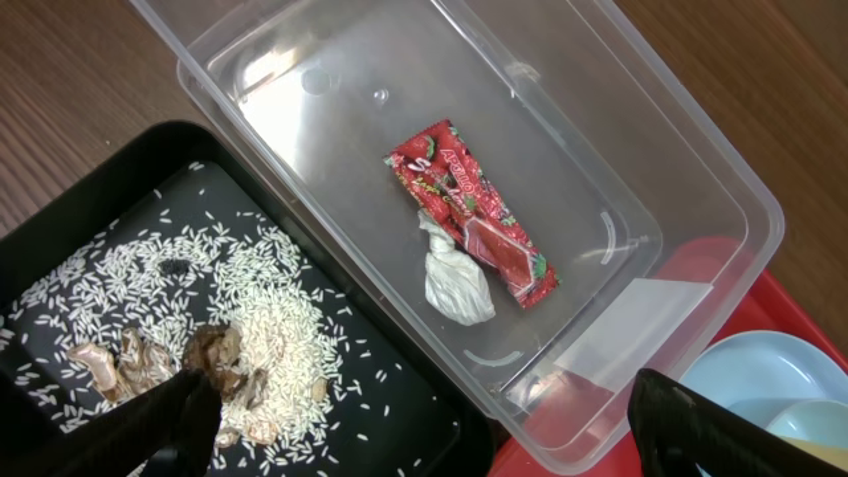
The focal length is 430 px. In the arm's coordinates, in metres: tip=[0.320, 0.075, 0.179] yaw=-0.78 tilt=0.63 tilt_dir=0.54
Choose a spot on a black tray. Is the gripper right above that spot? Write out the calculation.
Black tray: at (433, 429)
Where the gripper would land: (371, 334)
Error right in the picture ≈ 0.042 m
Error up in the picture ≈ -0.061 m
Picture right, in the arm's axes = (cos(yaw), sin(yaw)) = (cos(-0.78), sin(-0.78)) = (0.711, -0.703)
Picture up, in the arm's axes = (-sin(yaw), cos(yaw)) = (0.703, 0.711)
Move = error right × picture right + error up × picture up = 0.042 × (0.711, -0.703) + (-0.061) × (0.703, 0.711) = (-0.013, -0.073) m
New position = tip + move = (0.320, 0.075) + (-0.013, -0.073) = (0.307, 0.002) m
Length of the move = √((-0.013)² + (-0.073)²) = 0.074 m
Lined up (within 0.02 m)? 0.074 ≥ 0.02, so no
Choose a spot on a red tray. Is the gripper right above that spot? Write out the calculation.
Red tray: at (770, 310)
Where the gripper would land: (371, 334)
Error right in the picture ≈ 0.304 m
Error up in the picture ≈ 0.017 m
Picture right, in the arm's axes = (cos(yaw), sin(yaw)) = (cos(-0.78), sin(-0.78)) = (0.711, -0.703)
Picture up, in the arm's axes = (-sin(yaw), cos(yaw)) = (0.703, 0.711)
Move = error right × picture right + error up × picture up = 0.304 × (0.711, -0.703) + 0.017 × (0.703, 0.711) = (0.228, -0.202) m
New position = tip + move = (0.320, 0.075) + (0.228, -0.202) = (0.548, -0.127) m
Length of the move = √(0.228² + (-0.202)²) = 0.305 m
Lined up (within 0.02 m)? 0.305 ≥ 0.02, so no
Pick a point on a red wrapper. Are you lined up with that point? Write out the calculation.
Red wrapper: at (433, 164)
Where the gripper would land: (371, 334)
Error right in the picture ≈ 0.036 m
Error up in the picture ≈ 0.109 m
Picture right, in the arm's axes = (cos(yaw), sin(yaw)) = (cos(-0.78), sin(-0.78)) = (0.711, -0.703)
Picture up, in the arm's axes = (-sin(yaw), cos(yaw)) = (0.703, 0.711)
Move = error right × picture right + error up × picture up = 0.036 × (0.711, -0.703) + 0.109 × (0.703, 0.711) = (0.102, 0.052) m
New position = tip + move = (0.320, 0.075) + (0.102, 0.052) = (0.422, 0.127) m
Length of the move = √(0.102² + 0.052²) = 0.114 m
Lined up (within 0.02 m)? 0.114 ≥ 0.02, so no
